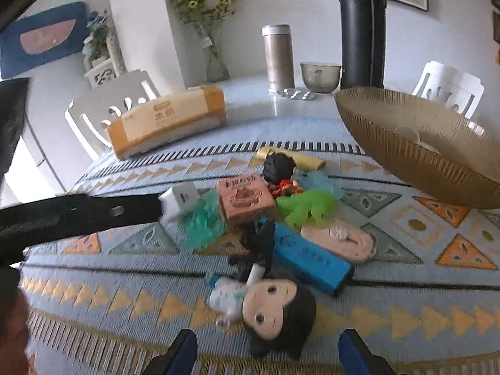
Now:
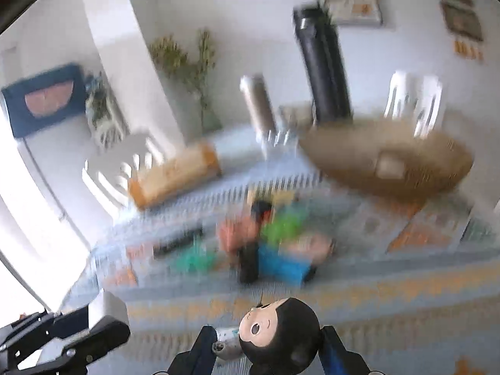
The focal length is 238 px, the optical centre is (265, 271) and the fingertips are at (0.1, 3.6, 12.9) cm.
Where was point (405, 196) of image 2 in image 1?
[448, 200]
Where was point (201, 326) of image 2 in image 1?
[179, 329]
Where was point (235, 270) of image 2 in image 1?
[235, 254]
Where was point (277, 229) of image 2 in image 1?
[298, 204]
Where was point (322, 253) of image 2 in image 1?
[362, 255]
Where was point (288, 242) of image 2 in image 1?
[314, 228]
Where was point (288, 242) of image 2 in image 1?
[313, 229]
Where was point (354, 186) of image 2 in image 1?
[391, 171]
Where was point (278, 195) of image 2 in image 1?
[298, 158]
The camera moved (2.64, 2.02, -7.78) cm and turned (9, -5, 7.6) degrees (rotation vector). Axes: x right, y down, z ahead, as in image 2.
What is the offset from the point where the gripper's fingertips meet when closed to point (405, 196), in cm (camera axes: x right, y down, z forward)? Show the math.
In image 1: (448, 200)
Lens distortion: too large to triangulate
Depth by eye ≈ 22.9 cm
Right of the camera ≈ 16.1 cm
Down from the camera ≈ -8.6 cm
From the fingertips = (right, down, depth) - fingertips = (16.1, -8.6, 22.9) - (0.1, 3.6, 12.9) = (16.0, -12.2, 10.0) cm
Would closing now pinch that exact spot? no
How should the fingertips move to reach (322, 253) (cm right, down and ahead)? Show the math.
In image 1: (362, 255)
Lens distortion: small
Without the rotation = (362, 255) rotated by (-9, 5, -7.6) degrees = (386, 278)
Parallax in x = 386 - 322 = 64 px
Pixels from centre = 386 - 265 = 121 px
Depth = (focal length × move right - pixels from centre × move ahead) / parallax = (238 × 2.64 - 121 × (-7.78)) / 64 = (628.32 - (-941.38)) / 64 = 1569.7 / 64 = 24.5 cm
Right of the camera ≈ 6.1 cm
Down from the camera ≈ -1.9 cm
From the fingertips = (right, down, depth) - fingertips = (6.1, -1.9, 24.5) - (0.1, 3.6, 12.9) = (6.0, -5.5, 11.6) cm
Would closing now pinch that exact spot? no
